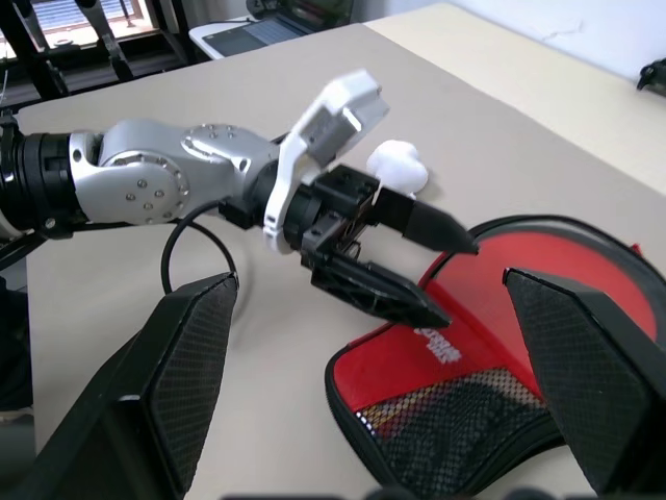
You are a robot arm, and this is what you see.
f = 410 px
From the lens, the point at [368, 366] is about 11.1 inches away.
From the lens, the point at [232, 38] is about 39.4 inches away.
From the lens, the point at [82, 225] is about 10.0 inches away.
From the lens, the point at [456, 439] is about 10.1 inches away.
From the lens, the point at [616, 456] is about 2.5 inches away.
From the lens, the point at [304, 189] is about 9.3 inches away.
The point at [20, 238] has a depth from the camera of 9.7 inches.
